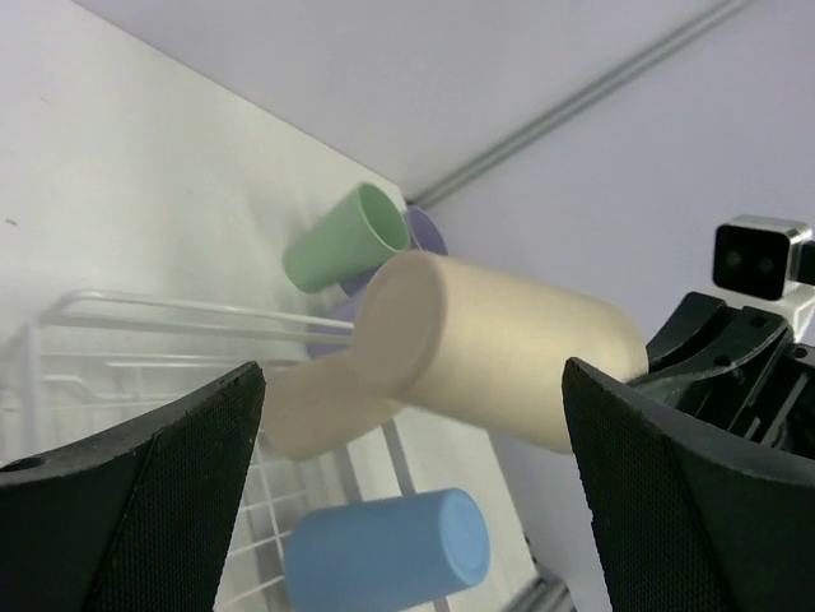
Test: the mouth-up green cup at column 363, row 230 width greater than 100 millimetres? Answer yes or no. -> No
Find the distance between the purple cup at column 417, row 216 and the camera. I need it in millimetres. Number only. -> 631
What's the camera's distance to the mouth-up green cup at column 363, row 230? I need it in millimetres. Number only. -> 505
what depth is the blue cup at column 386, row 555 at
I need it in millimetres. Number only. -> 320
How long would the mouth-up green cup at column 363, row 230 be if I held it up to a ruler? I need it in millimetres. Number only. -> 146
